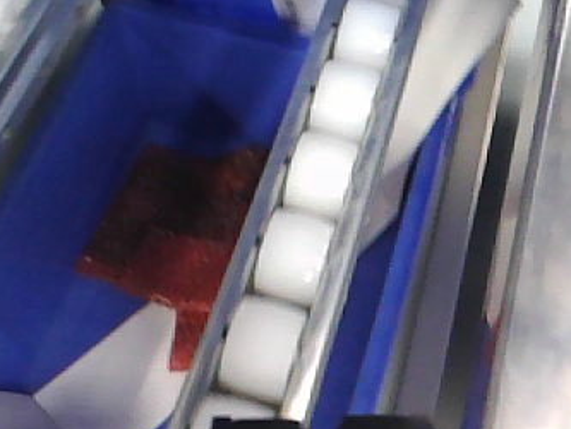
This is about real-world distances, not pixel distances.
Question: What's the distance between the spot at pixel x=381, y=115 and the spot at pixel x=119, y=373?
Answer: approximately 0.56 m

Question: What's the distance between the spot at pixel x=30, y=182 and the spot at pixel x=211, y=347?
Answer: approximately 0.54 m

Question: What's the distance between the spot at pixel x=276, y=376 and the spot at pixel x=138, y=182?
Answer: approximately 0.66 m

Question: What's the distance to the spot at pixel x=30, y=182 from the camera position?
Answer: approximately 0.77 m

Question: Depth of the spot at pixel x=381, y=115 from the viewer?
Answer: approximately 0.32 m

Question: what depth is the spot at pixel x=211, y=347 at
Answer: approximately 0.27 m

Question: Which of the spot at pixel x=276, y=376 and the spot at pixel x=119, y=373 is at the greater distance from the camera?
Answer: the spot at pixel x=119, y=373

Question: Of the two, the spot at pixel x=546, y=239 and the spot at pixel x=138, y=182, which one is farther back?
Answer: the spot at pixel x=138, y=182

